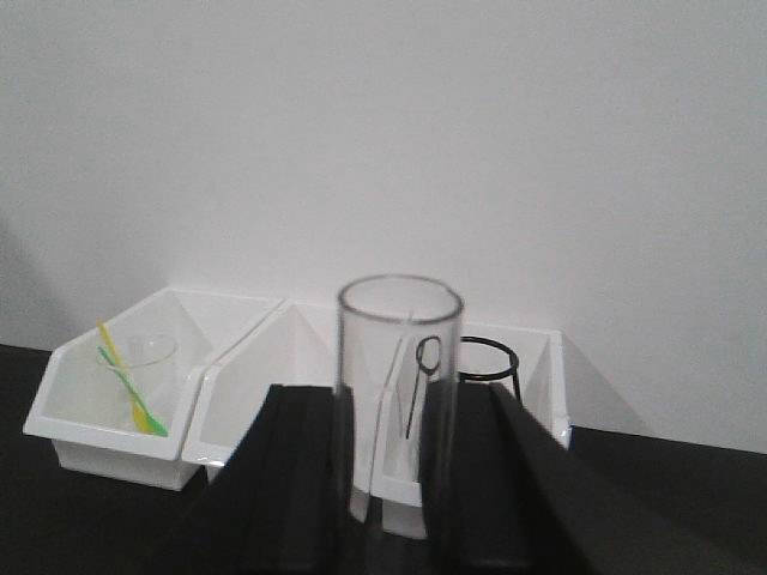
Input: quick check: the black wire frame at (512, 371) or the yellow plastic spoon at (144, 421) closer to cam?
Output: the black wire frame
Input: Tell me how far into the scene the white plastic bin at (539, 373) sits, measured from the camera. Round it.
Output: approx. 61 cm
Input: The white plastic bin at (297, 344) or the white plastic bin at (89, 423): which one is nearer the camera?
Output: the white plastic bin at (89, 423)
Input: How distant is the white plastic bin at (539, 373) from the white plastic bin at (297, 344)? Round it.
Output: approx. 28 cm
